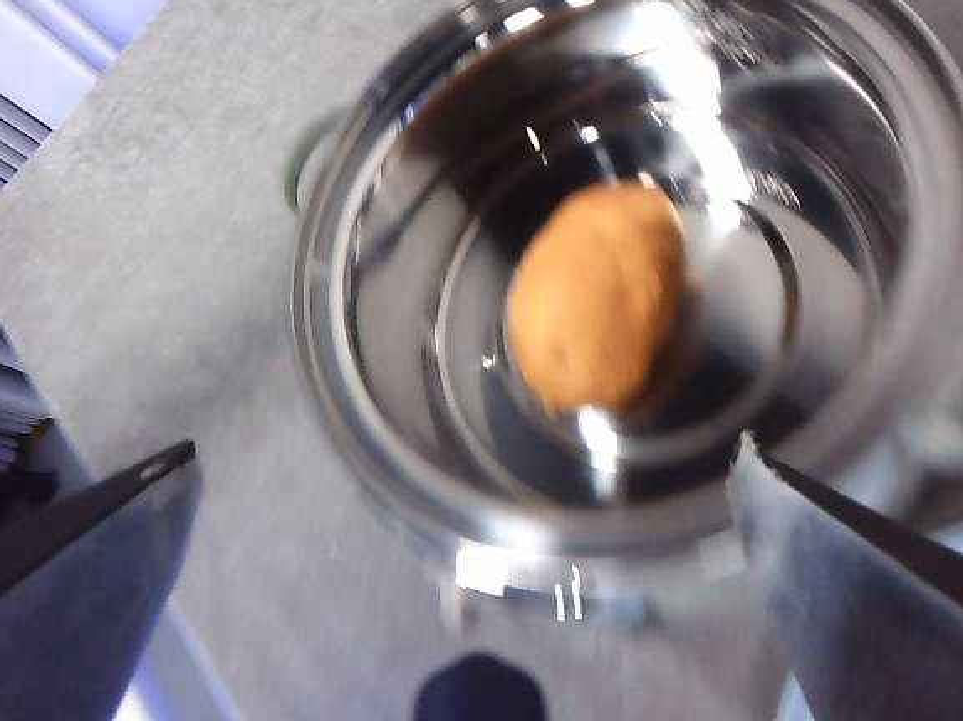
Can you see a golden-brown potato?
Yes.
